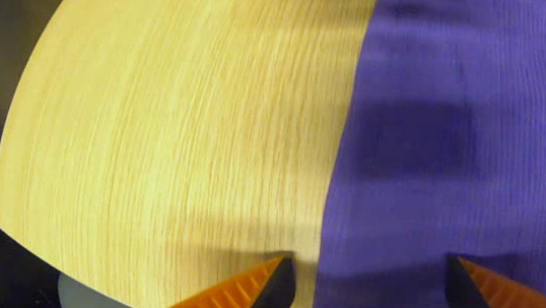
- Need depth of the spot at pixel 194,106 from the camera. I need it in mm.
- The depth is 190 mm.
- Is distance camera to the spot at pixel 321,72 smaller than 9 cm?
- no
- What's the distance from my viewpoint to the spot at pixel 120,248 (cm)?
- Depth: 19.6 cm.
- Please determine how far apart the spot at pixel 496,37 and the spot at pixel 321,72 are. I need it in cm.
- Straight line: 10.0 cm.
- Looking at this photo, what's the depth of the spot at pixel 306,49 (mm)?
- 173 mm, roughly.
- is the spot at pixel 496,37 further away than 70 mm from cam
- yes
